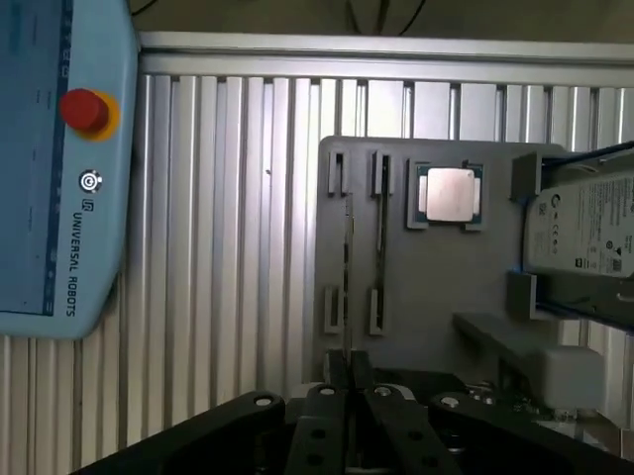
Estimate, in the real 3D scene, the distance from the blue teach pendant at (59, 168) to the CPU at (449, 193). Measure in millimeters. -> 301 mm
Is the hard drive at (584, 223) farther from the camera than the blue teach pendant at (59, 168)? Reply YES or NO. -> NO
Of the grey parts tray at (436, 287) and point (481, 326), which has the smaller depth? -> Point (481, 326)
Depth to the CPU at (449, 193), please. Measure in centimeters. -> 30.9 cm
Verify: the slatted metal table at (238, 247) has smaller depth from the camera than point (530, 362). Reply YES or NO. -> NO
